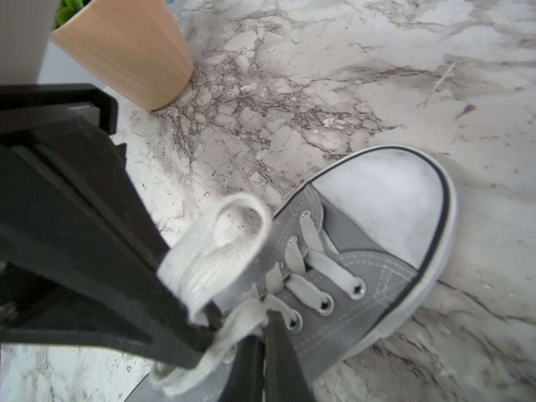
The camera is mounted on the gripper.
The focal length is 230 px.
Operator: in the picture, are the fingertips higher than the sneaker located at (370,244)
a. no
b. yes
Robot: a
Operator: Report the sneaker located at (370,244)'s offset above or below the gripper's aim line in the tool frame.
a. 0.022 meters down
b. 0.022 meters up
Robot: b
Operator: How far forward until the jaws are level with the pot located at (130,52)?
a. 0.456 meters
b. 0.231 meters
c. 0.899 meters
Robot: b
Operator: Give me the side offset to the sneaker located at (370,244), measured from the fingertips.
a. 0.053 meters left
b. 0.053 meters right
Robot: b
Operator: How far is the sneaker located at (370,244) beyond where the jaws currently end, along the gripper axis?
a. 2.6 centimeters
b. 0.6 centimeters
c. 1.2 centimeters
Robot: a
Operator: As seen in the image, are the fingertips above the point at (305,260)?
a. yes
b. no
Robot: b
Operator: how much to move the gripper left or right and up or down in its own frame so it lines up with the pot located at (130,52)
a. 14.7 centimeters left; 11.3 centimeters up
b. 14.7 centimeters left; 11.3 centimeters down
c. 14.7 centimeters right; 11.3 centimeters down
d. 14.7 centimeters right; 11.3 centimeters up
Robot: a
